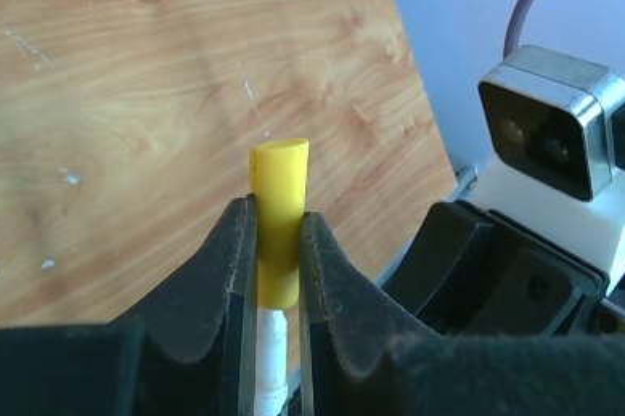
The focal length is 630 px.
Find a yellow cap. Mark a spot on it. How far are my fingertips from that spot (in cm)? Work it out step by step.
Where the fingertips would meet: pixel (280, 222), depth ≈ 14.9 cm
Yellow cap: pixel (278, 163), depth ≈ 13.9 cm
Forward = object depth − fingertip depth = 13.9 − 14.9 = -1.0 cm
Right of the fingertips ≈ 0.0 cm
Down from the fingertips ≈ -1.4 cm
Total distance = √(forward² + right² + down²) = √((-1.0)² + 0.0² + (-1.4)²) = 1.7 cm
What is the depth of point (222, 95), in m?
0.407
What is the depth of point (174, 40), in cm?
38.2
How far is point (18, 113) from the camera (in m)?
0.288
